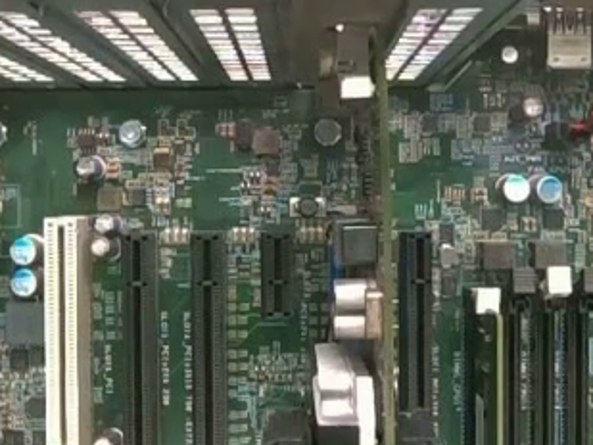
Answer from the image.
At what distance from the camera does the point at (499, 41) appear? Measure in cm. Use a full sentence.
The point at (499, 41) sits 22.0 cm from the camera.

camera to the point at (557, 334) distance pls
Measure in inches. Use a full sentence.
In this image, the depth of the point at (557, 334) is roughly 8.8 in.

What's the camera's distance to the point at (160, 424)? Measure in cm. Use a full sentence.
The point at (160, 424) appears at a camera distance of 22.6 cm.

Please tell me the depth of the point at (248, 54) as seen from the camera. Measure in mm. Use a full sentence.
Looking through the camera, the point at (248, 54) is about 173 mm away.

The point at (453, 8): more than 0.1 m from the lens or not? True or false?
True.

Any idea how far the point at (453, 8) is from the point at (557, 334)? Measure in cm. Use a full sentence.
The point at (453, 8) and the point at (557, 334) are 12.5 cm apart.

